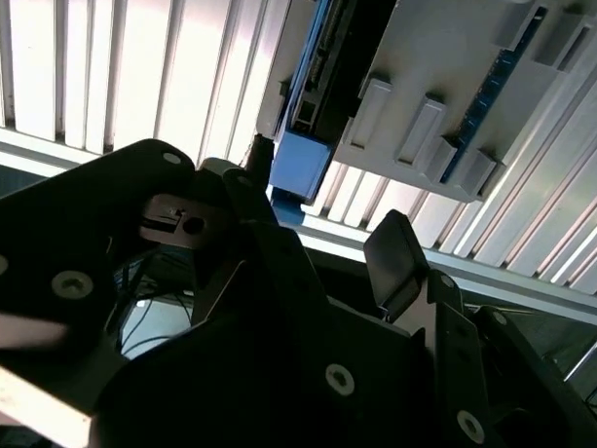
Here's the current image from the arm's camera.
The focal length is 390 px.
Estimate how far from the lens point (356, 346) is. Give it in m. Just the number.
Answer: 0.080
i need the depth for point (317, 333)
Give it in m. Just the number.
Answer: 0.070
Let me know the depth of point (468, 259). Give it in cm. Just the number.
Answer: 39.1
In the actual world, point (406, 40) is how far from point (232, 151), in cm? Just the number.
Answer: 16.3
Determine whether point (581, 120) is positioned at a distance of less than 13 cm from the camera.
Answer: No
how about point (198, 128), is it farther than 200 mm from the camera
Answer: Yes
